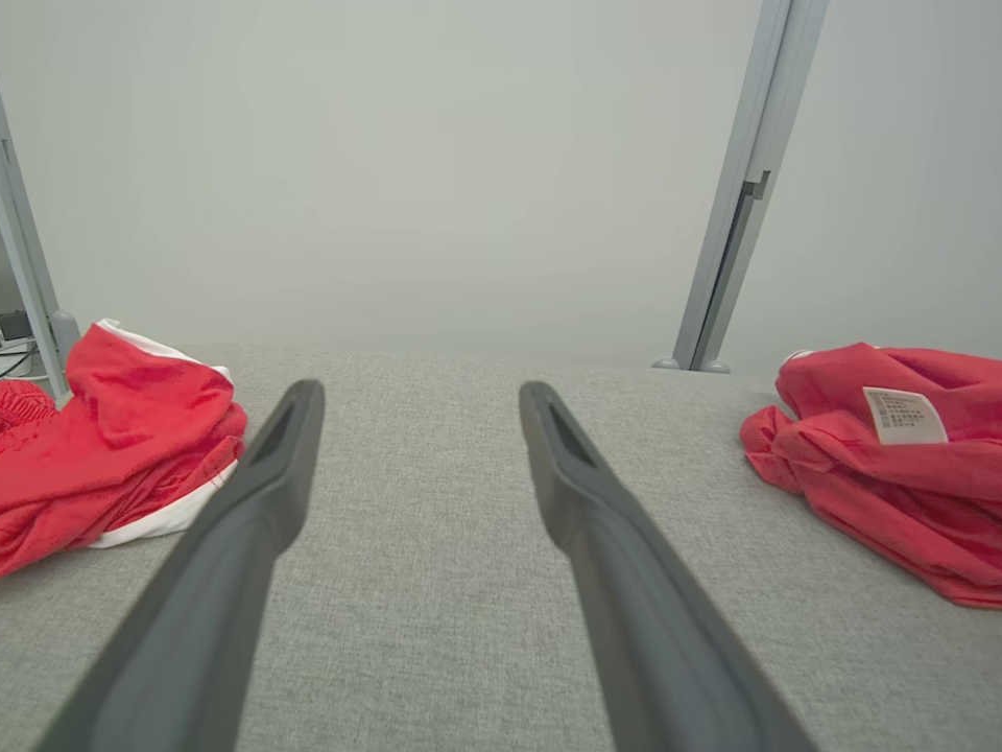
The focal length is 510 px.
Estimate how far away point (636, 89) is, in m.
0.59
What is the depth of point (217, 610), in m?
0.06
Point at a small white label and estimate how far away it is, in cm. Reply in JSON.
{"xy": [908, 424], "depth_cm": 23.4}
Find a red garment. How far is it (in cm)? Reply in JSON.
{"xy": [977, 508], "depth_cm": 22.1}
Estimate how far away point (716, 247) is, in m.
0.66
